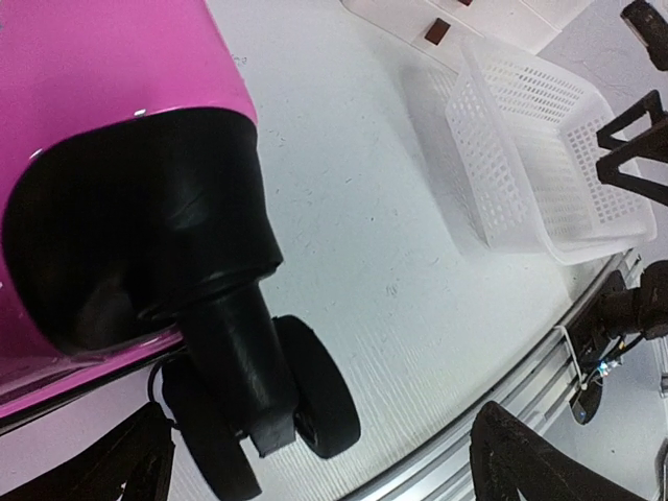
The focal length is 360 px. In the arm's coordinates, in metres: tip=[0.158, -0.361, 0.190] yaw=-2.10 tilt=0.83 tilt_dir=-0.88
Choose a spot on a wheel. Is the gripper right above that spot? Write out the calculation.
Wheel: at (219, 456)
Going straight down, the gripper lands at: (321, 428)
Error right in the picture ≈ -0.029 m
Error up in the picture ≈ -0.009 m
Picture right, in the arm's axes = (cos(yaw), sin(yaw)) = (cos(-2.10), sin(-2.10)) = (-0.505, -0.863)
Picture up, in the arm's axes = (-sin(yaw), cos(yaw)) = (0.863, -0.505)
Move = error right × picture right + error up × picture up = -0.029 × (-0.505, -0.863) + (-0.009) × (0.863, -0.505) = (0.007, 0.030) m
Target = tip + move = (0.158, -0.361) + (0.007, 0.030) = (0.165, -0.331) m
Length of the move = √(0.007² + 0.030²) = 0.031 m
Lined up (within 0.02 m)? 0.031 ≥ 0.02, so no
